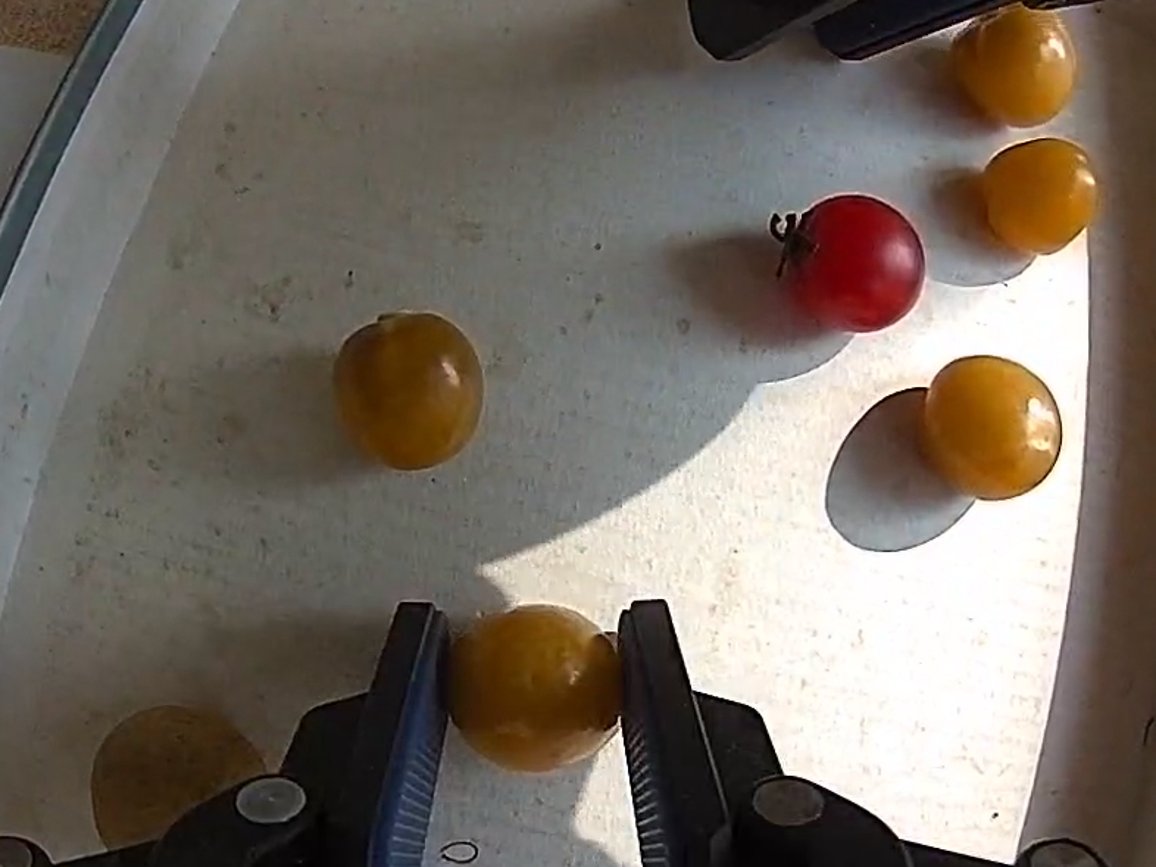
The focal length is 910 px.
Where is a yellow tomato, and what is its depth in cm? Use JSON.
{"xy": [989, 421], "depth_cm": 12.5}
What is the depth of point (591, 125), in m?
0.153
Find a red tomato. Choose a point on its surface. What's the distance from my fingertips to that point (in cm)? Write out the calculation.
Where the fingertips would meet: at (534, 630), depth: about 13.1 cm
Red tomato: at (850, 256), depth: about 12.9 cm
Forward = object depth - fingertip depth = 12.9 - 13.1 = -0.2 cm
Right of the fingertips: about 4.7 cm
Down from the fingertips: about -5.5 cm
Straight-line distance = sqrt(forward^2 + right^2 + down^2) = sqrt((-0.2)^2 + 4.7^2 + (-5.5)^2) = 7.2 cm
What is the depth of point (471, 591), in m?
0.132
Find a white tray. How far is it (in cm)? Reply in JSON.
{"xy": [377, 69], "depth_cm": 15.5}
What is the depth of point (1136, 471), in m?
0.143
